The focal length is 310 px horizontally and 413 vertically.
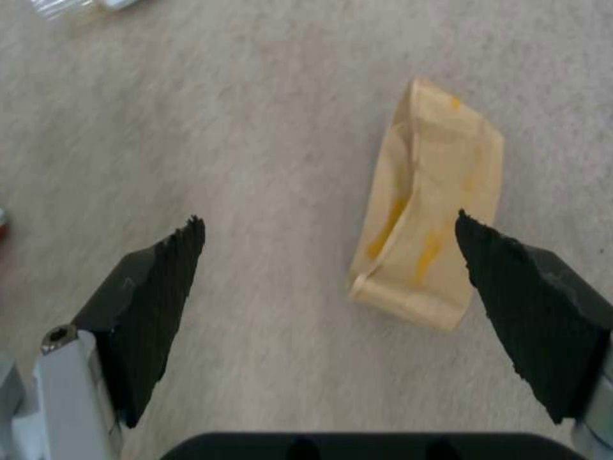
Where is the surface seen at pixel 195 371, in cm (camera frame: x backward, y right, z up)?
(-32.9, -12.2, -11.5)

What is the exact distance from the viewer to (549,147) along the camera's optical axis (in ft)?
1.009

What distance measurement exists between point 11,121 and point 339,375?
1.636 feet

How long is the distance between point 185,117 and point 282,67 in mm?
126

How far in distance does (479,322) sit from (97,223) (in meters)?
0.433

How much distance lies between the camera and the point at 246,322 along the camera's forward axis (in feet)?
1.075

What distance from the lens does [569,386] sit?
0.078 meters

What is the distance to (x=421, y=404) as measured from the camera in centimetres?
29.0

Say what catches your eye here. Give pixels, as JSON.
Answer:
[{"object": "bag", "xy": [428, 204]}]

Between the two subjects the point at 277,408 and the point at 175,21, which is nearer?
the point at 277,408

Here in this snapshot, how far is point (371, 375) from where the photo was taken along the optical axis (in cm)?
30.1

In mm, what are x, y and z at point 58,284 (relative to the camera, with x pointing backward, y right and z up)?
(-370, -304, -52)

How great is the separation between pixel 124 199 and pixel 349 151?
0.893ft

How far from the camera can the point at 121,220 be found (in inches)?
14.53

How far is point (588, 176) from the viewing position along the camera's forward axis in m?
0.299

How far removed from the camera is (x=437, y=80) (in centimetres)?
33.4

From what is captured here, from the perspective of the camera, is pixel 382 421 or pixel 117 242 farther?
pixel 117 242
